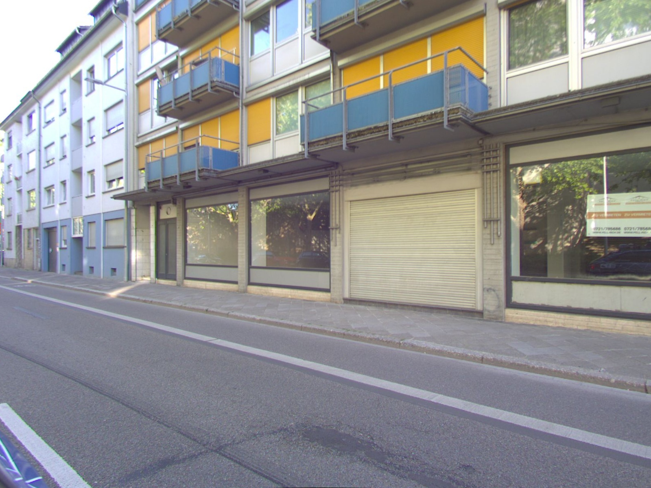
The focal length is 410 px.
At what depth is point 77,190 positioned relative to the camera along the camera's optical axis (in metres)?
24.9

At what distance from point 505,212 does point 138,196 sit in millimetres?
13974

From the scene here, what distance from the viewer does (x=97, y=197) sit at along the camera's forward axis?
21456mm

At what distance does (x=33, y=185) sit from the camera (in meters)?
30.0

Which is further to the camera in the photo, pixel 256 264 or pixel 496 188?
pixel 256 264

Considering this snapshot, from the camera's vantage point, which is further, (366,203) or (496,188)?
(366,203)

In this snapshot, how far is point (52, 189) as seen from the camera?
2727cm

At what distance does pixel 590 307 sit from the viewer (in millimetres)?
6990

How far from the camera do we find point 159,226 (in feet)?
55.9

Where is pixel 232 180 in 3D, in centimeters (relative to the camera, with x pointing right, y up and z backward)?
(-295, 197, -1293)

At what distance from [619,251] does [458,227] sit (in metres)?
14.0

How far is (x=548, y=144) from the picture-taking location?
24.2 feet

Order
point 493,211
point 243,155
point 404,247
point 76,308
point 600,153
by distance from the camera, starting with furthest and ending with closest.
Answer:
point 243,155 → point 76,308 → point 404,247 → point 493,211 → point 600,153

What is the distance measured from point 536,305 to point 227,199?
10.0 metres

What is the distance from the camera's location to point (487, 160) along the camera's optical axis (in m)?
8.00

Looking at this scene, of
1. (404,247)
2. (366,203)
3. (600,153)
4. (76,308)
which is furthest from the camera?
(76,308)

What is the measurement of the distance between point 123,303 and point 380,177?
28.7 feet

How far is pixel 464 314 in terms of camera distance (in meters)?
8.39

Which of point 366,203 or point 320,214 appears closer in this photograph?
point 366,203

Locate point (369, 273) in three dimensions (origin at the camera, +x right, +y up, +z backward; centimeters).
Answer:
(107, -72, -998)

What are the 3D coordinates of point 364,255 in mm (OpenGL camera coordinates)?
(960, -271, -10035)

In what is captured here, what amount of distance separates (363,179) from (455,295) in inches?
139

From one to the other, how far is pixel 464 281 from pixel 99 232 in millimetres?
19595
